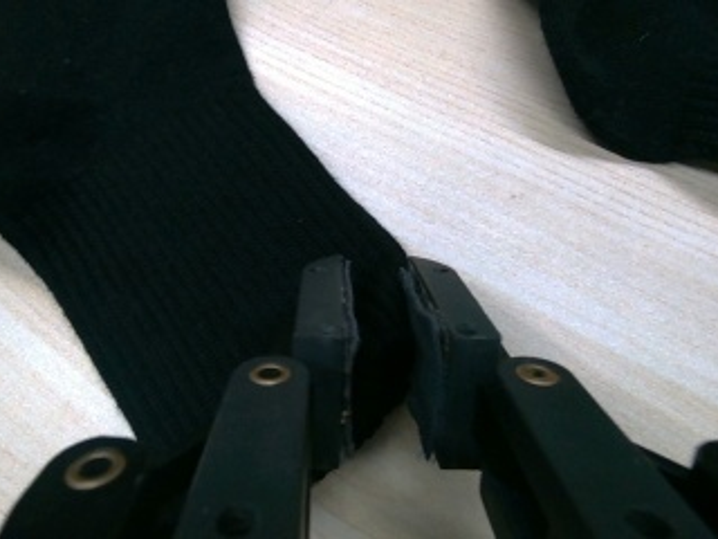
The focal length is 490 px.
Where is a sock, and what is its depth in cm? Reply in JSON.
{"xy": [113, 147], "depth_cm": 12.5}
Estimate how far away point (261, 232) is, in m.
0.106
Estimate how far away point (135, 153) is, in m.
0.122
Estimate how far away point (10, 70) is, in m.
0.139
